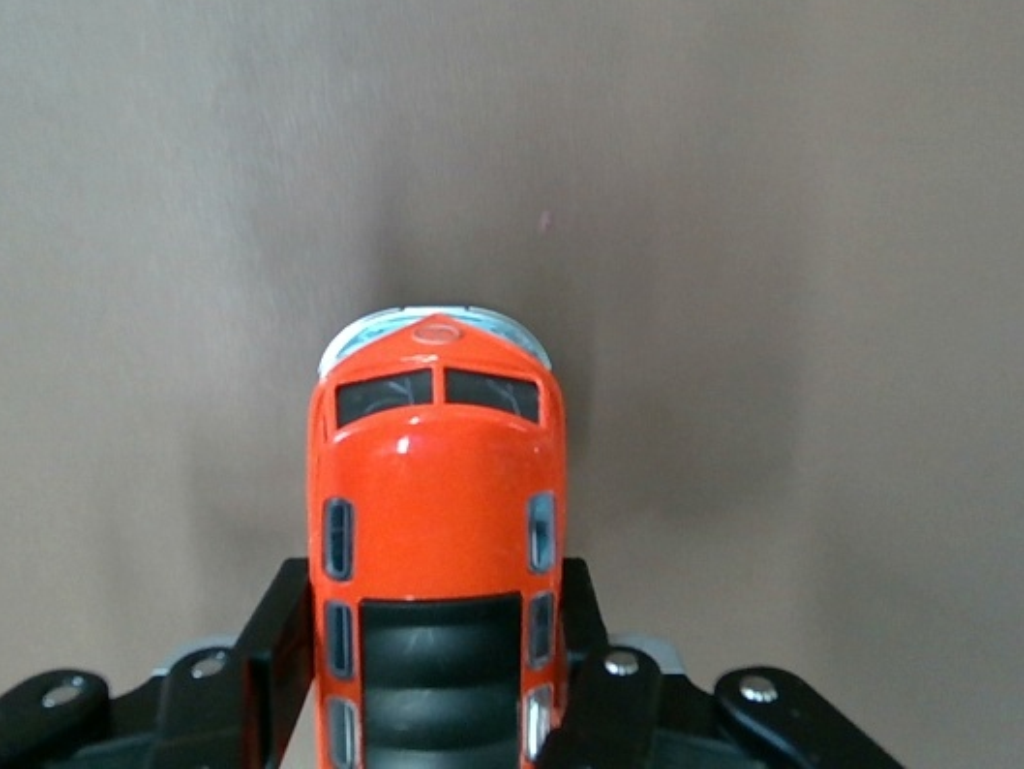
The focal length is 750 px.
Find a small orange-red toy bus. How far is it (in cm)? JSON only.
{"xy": [438, 409], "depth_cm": 12.7}
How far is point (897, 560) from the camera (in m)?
0.187
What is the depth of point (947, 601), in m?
0.190
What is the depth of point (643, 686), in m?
0.109
